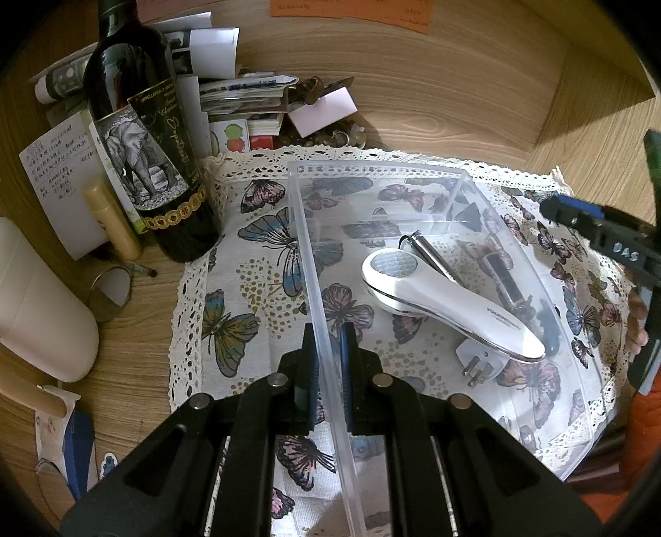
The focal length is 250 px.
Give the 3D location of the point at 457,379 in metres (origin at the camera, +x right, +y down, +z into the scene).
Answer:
(0.097, 0.087, 0.164)

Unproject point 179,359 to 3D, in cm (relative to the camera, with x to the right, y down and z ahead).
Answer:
(-11.7, 7.2, 16.3)

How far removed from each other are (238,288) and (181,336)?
64mm

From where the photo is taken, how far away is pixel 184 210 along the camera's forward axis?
0.18m

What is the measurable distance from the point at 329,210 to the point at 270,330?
110 mm

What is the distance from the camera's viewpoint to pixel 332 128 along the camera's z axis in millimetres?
276

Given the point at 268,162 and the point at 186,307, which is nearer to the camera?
the point at 186,307

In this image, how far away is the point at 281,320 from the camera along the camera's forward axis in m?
0.19

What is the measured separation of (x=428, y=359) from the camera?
0.569 ft

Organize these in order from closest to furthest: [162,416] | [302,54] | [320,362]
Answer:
[320,362], [162,416], [302,54]

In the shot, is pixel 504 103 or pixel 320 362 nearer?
pixel 320 362

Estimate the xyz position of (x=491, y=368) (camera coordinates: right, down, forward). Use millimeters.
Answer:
(122, 77, 153)

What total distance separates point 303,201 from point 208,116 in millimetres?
119

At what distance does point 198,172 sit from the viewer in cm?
18.2

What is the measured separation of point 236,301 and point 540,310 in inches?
9.25

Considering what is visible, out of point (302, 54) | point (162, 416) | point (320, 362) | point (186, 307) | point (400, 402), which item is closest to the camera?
point (400, 402)

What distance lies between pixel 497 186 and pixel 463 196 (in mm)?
194

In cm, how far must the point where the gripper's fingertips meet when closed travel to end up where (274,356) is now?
6.2

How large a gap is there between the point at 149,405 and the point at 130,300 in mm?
106

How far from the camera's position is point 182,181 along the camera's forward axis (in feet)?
0.54

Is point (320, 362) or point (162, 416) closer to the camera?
point (320, 362)

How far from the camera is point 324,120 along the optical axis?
0.25m

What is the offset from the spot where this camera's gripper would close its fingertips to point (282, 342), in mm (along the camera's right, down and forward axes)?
(-35, 20, 46)

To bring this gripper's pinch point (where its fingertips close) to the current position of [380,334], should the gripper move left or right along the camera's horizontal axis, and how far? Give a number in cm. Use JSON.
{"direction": "right", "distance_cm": 3.8}

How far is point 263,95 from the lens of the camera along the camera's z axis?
0.18 meters

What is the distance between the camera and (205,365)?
0.524ft

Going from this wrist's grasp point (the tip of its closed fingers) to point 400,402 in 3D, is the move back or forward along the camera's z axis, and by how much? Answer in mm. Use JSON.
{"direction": "back", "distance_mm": 64}
